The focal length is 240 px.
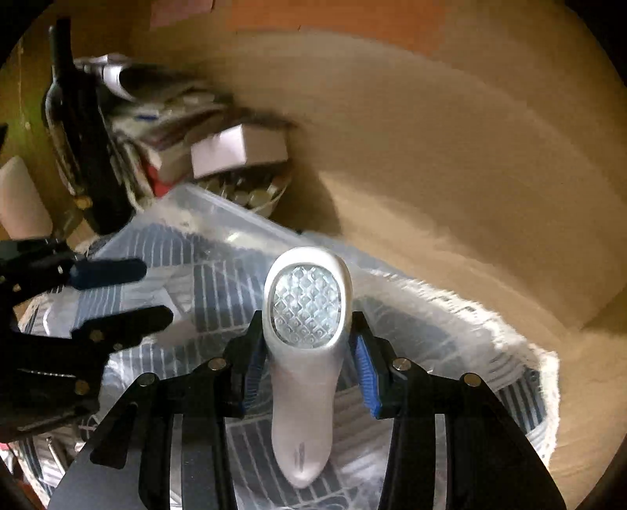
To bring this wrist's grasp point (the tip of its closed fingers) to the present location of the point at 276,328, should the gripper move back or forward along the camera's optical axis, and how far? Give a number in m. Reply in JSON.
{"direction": "back", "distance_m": 0.031}

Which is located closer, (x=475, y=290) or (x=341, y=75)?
(x=341, y=75)

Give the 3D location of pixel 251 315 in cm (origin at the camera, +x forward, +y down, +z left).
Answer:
(18.4, 4.3, 4.5)

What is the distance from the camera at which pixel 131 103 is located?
157 millimetres

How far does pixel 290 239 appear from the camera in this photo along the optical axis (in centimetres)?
15.0

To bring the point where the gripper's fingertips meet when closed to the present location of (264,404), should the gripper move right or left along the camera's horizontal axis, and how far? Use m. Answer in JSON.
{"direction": "left", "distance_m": 0.031}

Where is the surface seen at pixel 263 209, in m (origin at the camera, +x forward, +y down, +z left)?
(0.210, -0.046, 0.040)

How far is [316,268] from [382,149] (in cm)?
14.7

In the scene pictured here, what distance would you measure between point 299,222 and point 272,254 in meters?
0.104

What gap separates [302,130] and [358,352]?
8.15 inches

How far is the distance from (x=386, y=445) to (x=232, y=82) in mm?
364

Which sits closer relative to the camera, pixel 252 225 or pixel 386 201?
pixel 252 225

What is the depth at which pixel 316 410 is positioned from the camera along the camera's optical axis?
0.330 ft

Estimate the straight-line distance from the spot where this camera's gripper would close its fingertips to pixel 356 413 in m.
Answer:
0.080

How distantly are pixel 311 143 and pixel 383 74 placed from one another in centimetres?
10.0

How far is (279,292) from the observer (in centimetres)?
10.4

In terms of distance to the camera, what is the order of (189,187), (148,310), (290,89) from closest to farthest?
(148,310) < (189,187) < (290,89)

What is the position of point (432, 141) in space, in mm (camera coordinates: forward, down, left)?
(163, -98, -102)

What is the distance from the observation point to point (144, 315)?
97 millimetres

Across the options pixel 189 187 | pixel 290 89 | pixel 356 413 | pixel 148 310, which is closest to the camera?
pixel 148 310

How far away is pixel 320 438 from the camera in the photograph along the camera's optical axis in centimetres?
10.5

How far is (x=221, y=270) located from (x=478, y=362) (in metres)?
0.256

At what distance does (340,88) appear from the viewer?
0.168 meters

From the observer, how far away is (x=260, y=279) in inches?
8.14

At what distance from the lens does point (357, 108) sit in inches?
6.90

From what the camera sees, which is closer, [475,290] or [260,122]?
[260,122]

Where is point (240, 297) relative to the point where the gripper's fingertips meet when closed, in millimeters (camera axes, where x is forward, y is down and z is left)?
(64, -6, 57)
